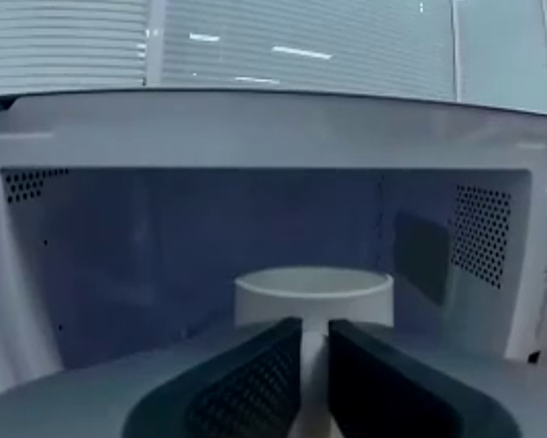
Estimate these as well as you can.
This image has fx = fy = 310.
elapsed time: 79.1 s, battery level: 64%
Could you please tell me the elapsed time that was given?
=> 79.1 s
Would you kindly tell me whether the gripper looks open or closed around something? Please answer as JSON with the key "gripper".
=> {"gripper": "closed"}
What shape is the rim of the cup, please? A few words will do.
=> Round, seen as an oval
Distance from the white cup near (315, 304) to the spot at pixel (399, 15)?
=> Around 110.6 cm.
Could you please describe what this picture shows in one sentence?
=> A gripper with dark fingers is holding a white cup by its handle inside an open microwave, with window blinds visible above.
